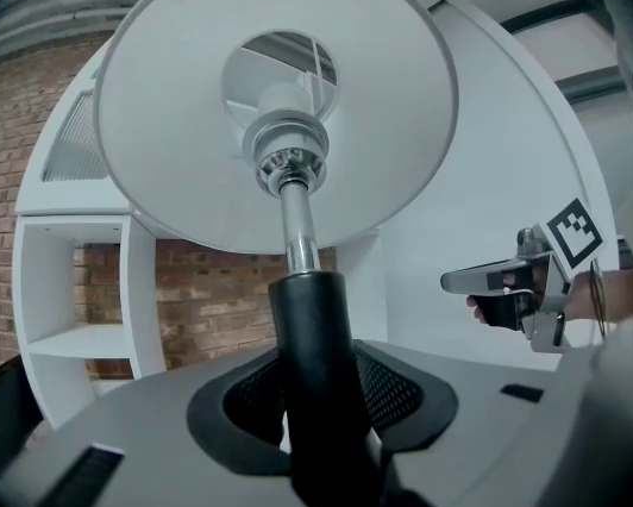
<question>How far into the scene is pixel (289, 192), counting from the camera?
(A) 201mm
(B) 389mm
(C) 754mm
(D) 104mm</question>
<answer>(D)</answer>
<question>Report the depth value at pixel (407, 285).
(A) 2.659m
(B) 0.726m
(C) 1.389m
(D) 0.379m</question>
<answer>(B)</answer>
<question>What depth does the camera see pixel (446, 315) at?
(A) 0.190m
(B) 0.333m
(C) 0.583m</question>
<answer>(C)</answer>
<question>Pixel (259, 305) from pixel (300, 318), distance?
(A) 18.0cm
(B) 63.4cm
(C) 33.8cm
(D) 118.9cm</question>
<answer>(B)</answer>
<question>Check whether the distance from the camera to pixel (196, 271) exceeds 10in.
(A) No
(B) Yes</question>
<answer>(B)</answer>
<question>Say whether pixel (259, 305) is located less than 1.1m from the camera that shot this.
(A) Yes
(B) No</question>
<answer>(A)</answer>
